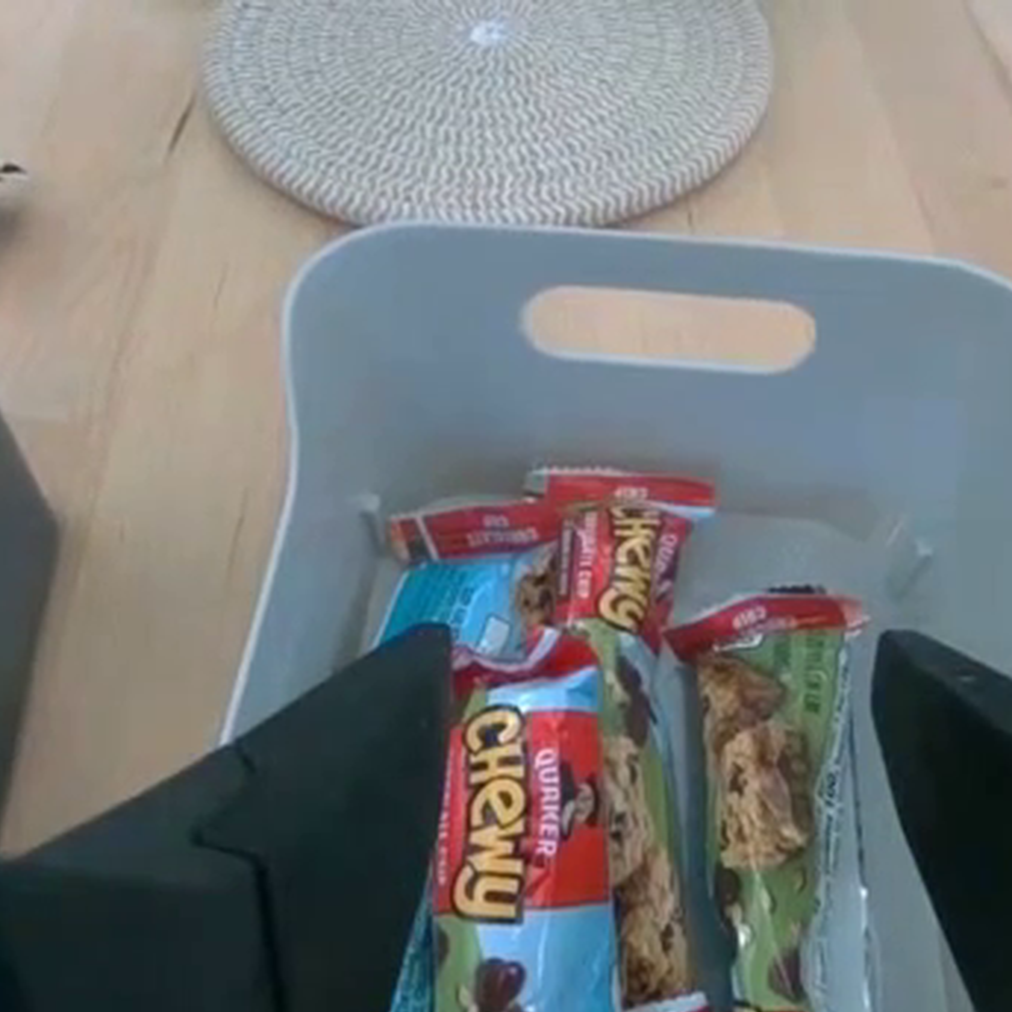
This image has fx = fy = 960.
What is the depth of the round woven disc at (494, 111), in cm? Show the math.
True size ≈ 17.7 cm
Edge pixels: (216, 111), (760, 111)
Size in the image = 760 - 216 = 544 px
Distance from the camera = focal length × true size / size in the image = 960 × 17.7 / 544 = 31.2 cm
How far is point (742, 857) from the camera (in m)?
0.165
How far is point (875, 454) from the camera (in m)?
0.209
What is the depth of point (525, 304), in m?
0.187
